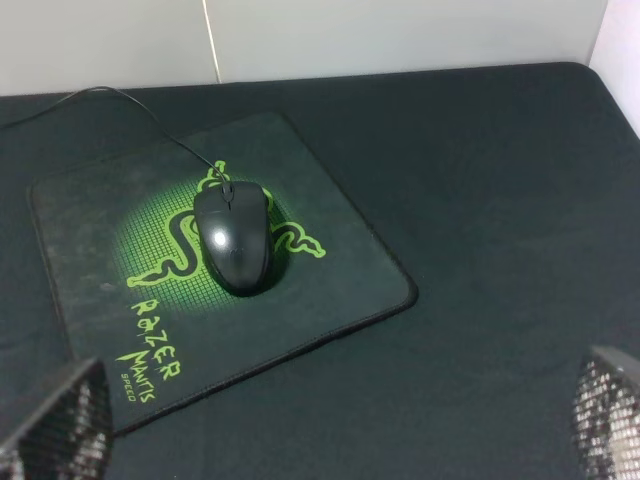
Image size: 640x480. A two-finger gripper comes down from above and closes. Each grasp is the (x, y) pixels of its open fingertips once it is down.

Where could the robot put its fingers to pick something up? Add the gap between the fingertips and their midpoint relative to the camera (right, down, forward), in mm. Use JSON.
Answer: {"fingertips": [[186, 246], [284, 228]], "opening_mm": 78, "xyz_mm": [-65, -5, 476]}

